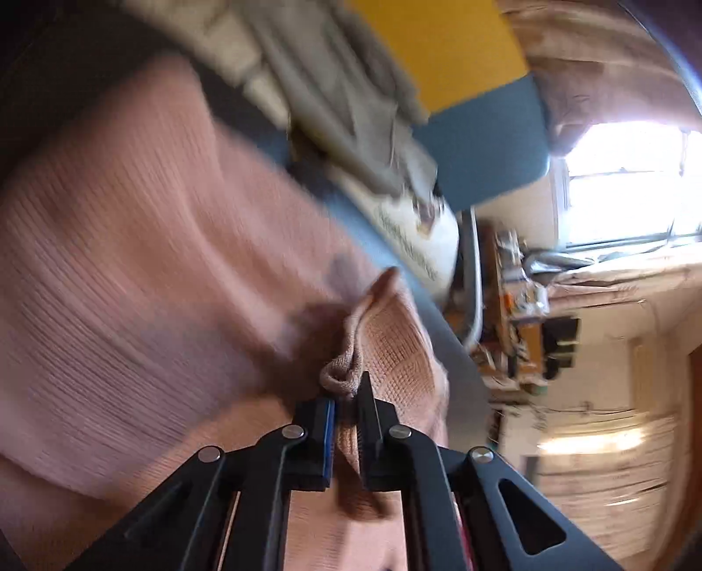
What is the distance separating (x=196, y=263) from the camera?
3.54 inches

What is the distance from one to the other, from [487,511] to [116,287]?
122 millimetres

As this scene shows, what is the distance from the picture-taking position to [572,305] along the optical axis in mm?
1171

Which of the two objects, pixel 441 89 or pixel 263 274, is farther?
pixel 441 89

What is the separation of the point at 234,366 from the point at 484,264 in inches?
48.95

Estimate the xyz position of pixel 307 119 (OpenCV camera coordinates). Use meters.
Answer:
(-0.055, -0.285, 0.339)

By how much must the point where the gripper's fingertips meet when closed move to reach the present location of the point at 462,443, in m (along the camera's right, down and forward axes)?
(0.233, 0.232, 0.319)

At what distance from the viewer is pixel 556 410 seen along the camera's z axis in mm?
1976

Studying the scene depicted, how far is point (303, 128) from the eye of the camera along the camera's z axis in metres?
0.36

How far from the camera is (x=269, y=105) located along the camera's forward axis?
1.004 ft

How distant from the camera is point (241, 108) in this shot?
13.9cm

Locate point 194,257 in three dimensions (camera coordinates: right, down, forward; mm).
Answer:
(-56, -19, 89)

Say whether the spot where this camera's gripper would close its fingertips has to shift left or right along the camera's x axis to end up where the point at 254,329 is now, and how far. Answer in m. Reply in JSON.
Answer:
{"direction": "left", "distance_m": 0.037}

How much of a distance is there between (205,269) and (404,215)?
1.643 ft

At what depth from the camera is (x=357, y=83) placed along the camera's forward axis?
372 mm

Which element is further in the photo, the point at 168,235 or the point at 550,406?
the point at 550,406

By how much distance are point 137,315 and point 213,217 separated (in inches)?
1.97

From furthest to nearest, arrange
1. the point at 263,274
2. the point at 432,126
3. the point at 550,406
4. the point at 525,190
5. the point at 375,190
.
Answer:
the point at 550,406 > the point at 525,190 > the point at 432,126 > the point at 375,190 > the point at 263,274

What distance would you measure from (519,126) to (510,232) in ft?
2.17

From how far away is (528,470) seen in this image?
180.5 centimetres

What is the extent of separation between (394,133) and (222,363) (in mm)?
544

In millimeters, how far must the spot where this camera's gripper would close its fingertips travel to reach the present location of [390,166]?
429

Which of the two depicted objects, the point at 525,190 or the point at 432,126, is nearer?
the point at 432,126

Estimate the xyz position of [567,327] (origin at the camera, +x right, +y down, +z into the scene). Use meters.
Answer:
(1.878, 0.169, 1.708)

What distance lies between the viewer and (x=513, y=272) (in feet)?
3.51

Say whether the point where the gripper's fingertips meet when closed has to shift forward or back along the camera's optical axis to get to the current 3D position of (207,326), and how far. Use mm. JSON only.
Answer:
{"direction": "back", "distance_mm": 36}

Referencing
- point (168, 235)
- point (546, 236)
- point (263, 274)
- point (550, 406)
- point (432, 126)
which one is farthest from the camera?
point (550, 406)
